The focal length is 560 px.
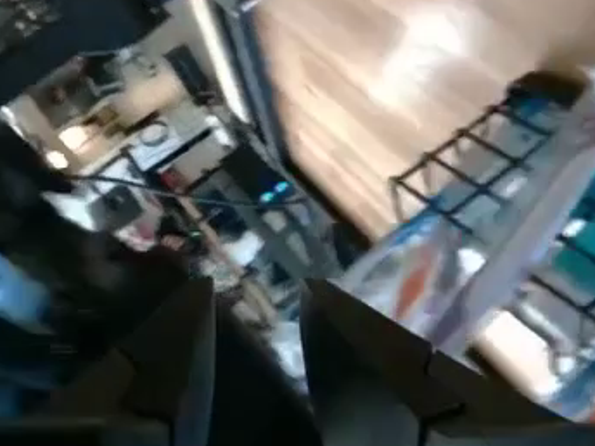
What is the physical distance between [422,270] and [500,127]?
9.1 cm

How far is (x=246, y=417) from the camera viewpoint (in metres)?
0.137

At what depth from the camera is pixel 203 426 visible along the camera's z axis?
8.2 cm

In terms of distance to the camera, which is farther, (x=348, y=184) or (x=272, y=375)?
(x=348, y=184)

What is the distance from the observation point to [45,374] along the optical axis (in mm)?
138

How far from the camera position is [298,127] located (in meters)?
0.736

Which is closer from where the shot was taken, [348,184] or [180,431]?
[180,431]

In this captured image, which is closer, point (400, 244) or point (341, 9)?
point (400, 244)

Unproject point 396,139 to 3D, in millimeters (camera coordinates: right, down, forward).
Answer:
(88, -76, 522)

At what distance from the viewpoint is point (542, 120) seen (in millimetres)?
304

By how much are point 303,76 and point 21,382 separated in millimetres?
520

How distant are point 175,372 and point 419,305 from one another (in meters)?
0.236

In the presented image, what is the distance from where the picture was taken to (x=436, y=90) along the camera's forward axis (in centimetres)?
41.7

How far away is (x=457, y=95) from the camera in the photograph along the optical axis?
0.398m

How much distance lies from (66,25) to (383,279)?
38.0 centimetres

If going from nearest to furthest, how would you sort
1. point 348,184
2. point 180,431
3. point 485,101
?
1. point 180,431
2. point 485,101
3. point 348,184

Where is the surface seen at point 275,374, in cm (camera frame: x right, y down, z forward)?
(-0.6, 3.8, 14.2)

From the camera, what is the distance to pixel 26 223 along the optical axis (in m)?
0.128

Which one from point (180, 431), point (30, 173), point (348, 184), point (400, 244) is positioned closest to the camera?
point (180, 431)

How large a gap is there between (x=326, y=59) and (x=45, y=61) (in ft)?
0.853

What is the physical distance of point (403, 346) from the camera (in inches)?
3.02

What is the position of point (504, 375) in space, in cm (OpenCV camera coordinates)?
(23.1, 17.4, 67.8)

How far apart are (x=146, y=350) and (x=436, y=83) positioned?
377mm
